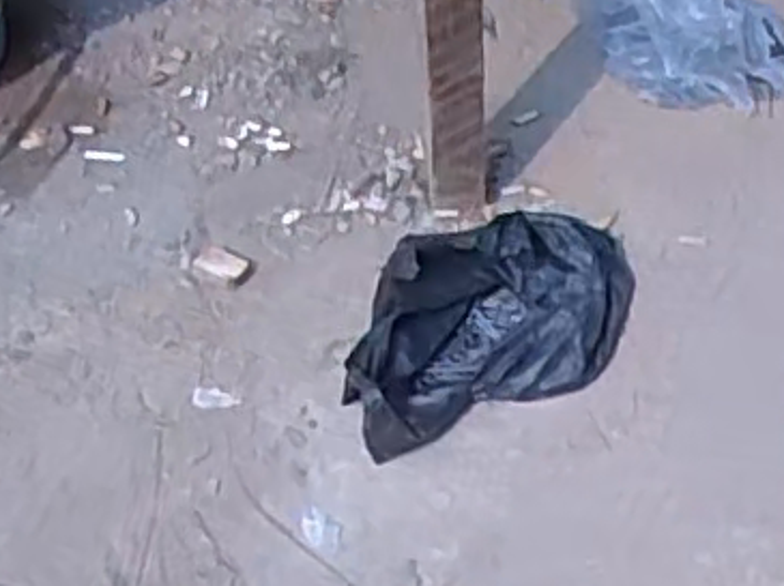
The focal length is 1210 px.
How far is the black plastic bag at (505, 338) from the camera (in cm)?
116.0
